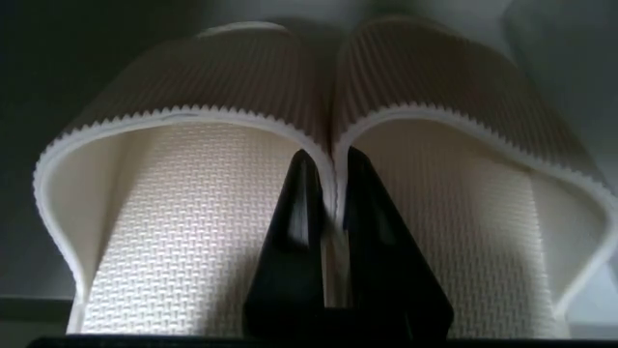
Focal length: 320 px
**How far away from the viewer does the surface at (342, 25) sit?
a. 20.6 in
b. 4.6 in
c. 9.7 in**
c. 9.7 in

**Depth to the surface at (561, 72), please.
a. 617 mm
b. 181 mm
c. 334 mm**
b. 181 mm

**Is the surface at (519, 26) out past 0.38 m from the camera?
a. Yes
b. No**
b. No

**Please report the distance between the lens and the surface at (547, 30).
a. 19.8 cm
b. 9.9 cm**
a. 19.8 cm

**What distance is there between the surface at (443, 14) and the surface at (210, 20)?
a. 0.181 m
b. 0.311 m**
a. 0.181 m

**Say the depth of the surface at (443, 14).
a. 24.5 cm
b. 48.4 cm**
a. 24.5 cm

